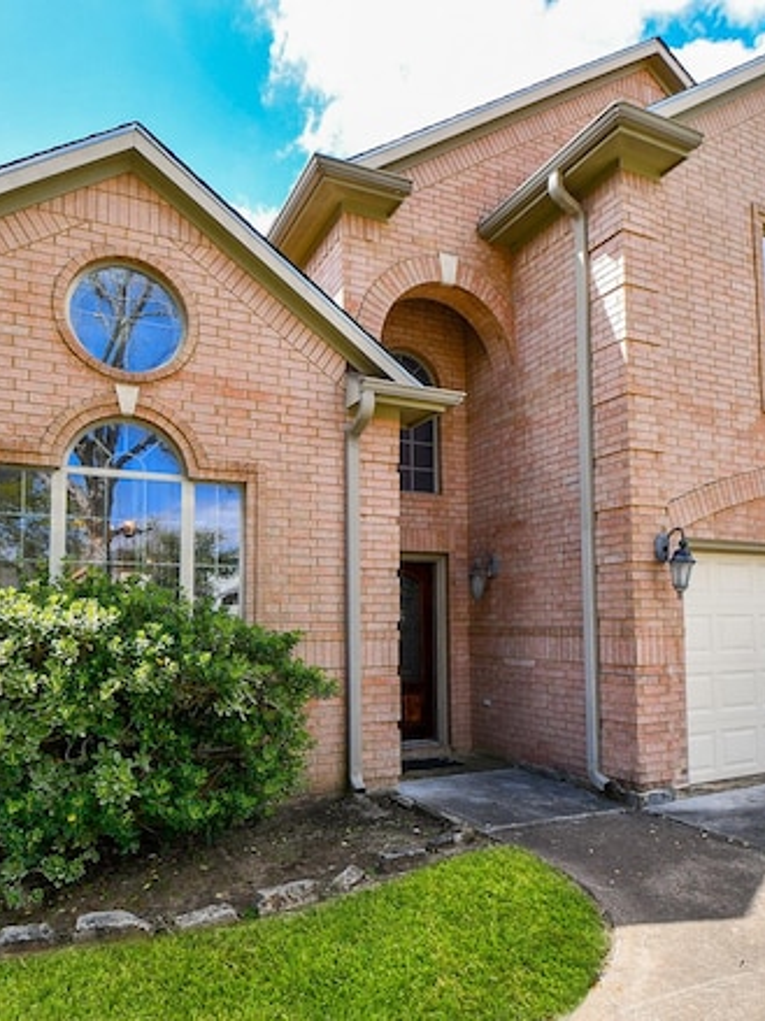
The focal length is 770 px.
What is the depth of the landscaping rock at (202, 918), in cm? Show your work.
Edge pixels: (172, 922), (237, 912)
Actual span ≈ 36.2 cm
Span in pixels = √((237 − 172)² + (922 − 912)²) = 66 px
Distance = focal length × actual span ÷ span in pixels = 770 × 36.2 ÷ 66 = 422.3 cm
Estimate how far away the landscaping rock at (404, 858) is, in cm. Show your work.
Edge pixels: (379, 864), (428, 852)
Actual span ≈ 33.0 cm
Span in pixels = √((428 − 379)² + (864 − 852)²) = 50 px
Distance = focal length × actual span ÷ span in pixels = 770 × 33.0 ÷ 50 = 508.2 cm
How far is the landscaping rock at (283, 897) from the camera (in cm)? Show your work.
Edge pixels: (255, 905), (319, 889)
Actual span ≈ 38.2 cm
Span in pixels = √((319 − 255)² + (905 − 889)²) = 66 px
Distance = focal length × actual span ÷ span in pixels = 770 × 38.2 ÷ 66 = 445.7 cm
